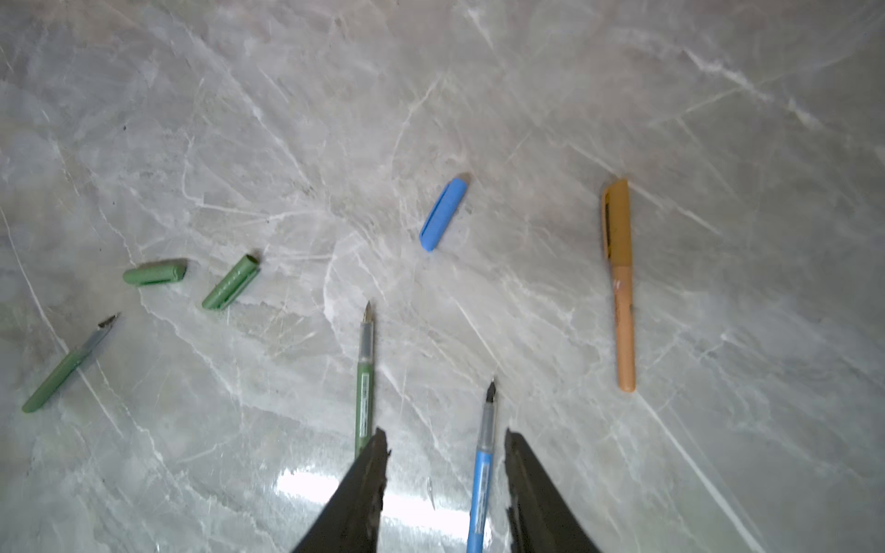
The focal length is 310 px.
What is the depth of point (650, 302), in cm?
21.8
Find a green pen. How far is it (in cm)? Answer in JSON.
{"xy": [367, 331], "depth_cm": 24.6}
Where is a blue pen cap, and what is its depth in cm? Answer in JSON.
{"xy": [450, 198], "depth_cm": 24.3}
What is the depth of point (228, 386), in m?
0.269
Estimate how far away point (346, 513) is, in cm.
6.4
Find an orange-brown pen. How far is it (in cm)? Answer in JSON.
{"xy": [616, 197], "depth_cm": 22.1}
